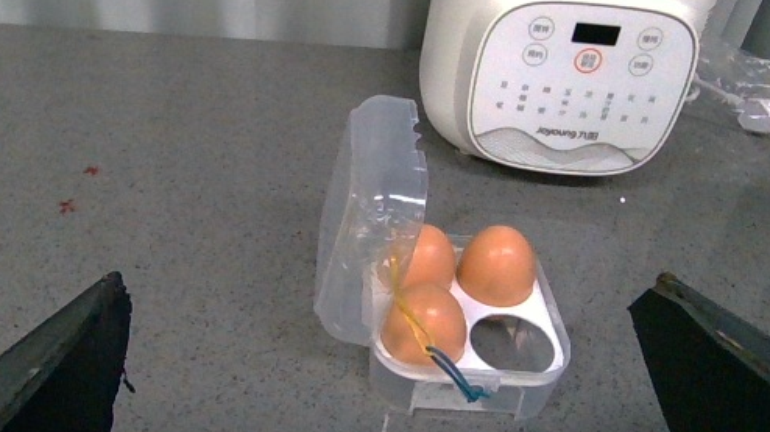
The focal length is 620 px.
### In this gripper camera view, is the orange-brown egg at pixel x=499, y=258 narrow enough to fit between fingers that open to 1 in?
no

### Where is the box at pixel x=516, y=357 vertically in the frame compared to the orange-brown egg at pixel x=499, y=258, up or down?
down

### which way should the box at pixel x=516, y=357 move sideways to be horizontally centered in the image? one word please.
left

